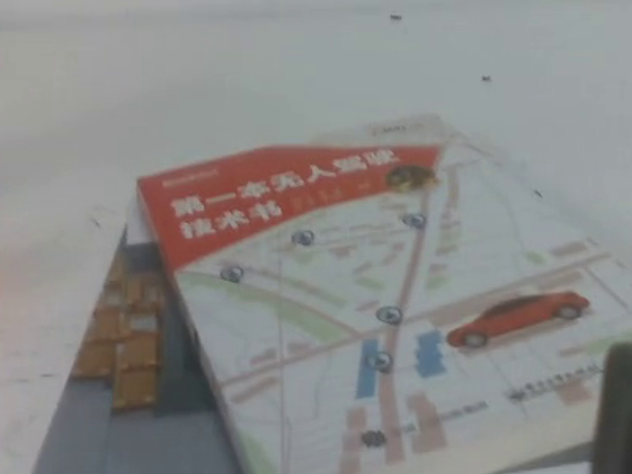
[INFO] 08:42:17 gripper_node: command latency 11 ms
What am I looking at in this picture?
A slightly blurry view of a book with a red banner of Chinese text, a street map and a red car on its cover, lying on a pale surface partly on top of something dark with orange-brown shapes on it.
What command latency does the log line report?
It reports a command latency of 11 ms.
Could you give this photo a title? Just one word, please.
Book
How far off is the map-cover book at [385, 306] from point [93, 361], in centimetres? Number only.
12.9
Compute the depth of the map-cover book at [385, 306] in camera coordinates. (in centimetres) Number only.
40.7
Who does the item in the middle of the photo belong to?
I can't tell who owns it from a photo.
